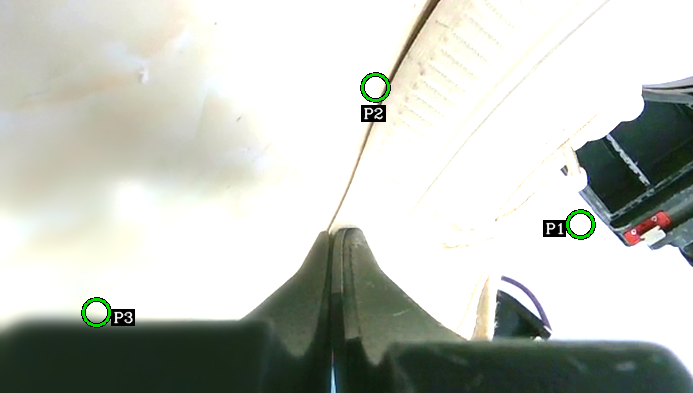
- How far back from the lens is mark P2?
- 13.6cm
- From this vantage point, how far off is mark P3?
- 11.3cm
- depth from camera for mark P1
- 74.9cm
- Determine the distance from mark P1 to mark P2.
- 70.8cm
